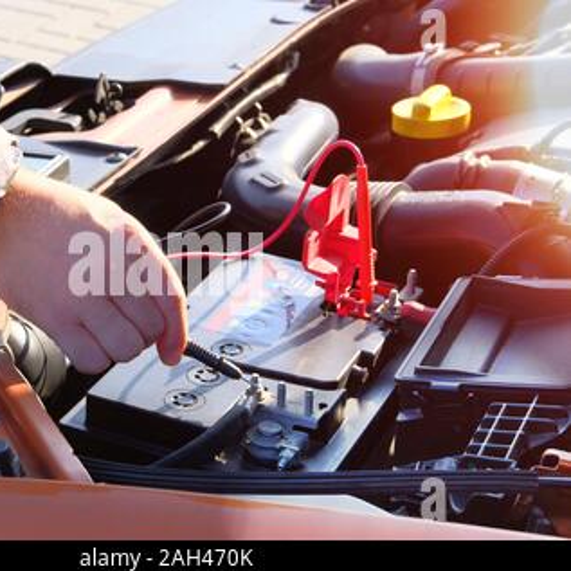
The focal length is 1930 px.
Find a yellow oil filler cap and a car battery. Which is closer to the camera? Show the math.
Yellow oil filler cap: at (433, 116), depth ~ 174.7 cm
Car battery: at (256, 341), depth ~ 140.9 cm
Compare the depths: 140.9 < 174.7
Closer to the camera: car battery
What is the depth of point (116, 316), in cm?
123.2
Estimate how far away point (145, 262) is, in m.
1.230
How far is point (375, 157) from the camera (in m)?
1.942
